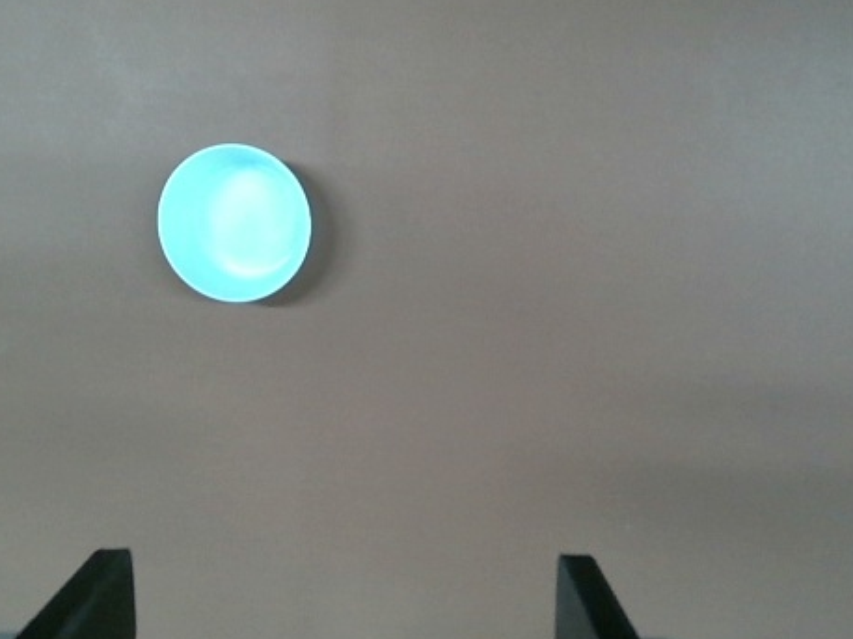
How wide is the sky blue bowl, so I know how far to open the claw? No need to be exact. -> Roughly 116 mm.
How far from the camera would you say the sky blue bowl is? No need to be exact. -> Roughly 583 mm.
